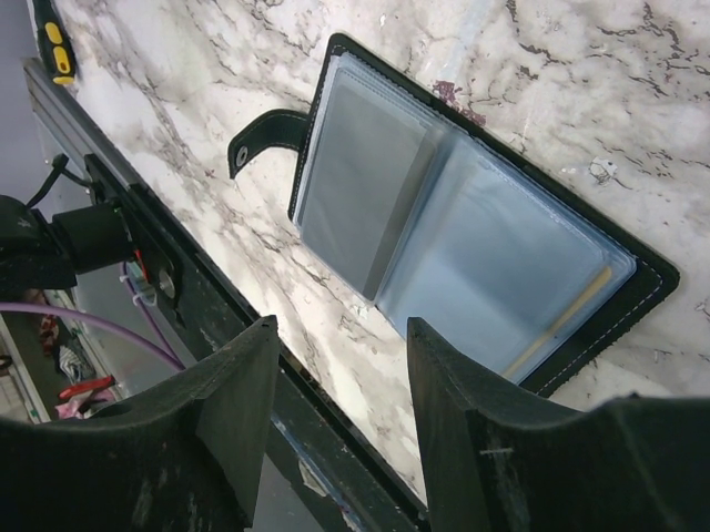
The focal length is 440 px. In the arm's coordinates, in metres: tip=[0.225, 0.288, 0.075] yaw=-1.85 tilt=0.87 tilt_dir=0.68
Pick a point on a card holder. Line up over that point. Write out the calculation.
Card holder: at (433, 218)
Where the gripper would land: (428, 279)
Offset right in the image ≈ 0.001 m
Offset up in the image ≈ 0.027 m
Image right, in the arm's axes = (cos(yaw), sin(yaw)) = (cos(-1.85), sin(-1.85)) = (-0.276, -0.961)
Image up, in the arm's axes = (-sin(yaw), cos(yaw)) = (0.961, -0.276)
Move = offset right × image right + offset up × image up = 0.001 × (-0.276, -0.961) + 0.027 × (0.961, -0.276) = (0.026, -0.008) m
Goal = tip + move = (0.225, 0.288) + (0.026, -0.008) = (0.251, 0.280) m
Distance to move = √(0.026² + (-0.008)²) = 0.027 m
Already lined up (within 0.02 m)? 0.027 ≥ 0.02, so no
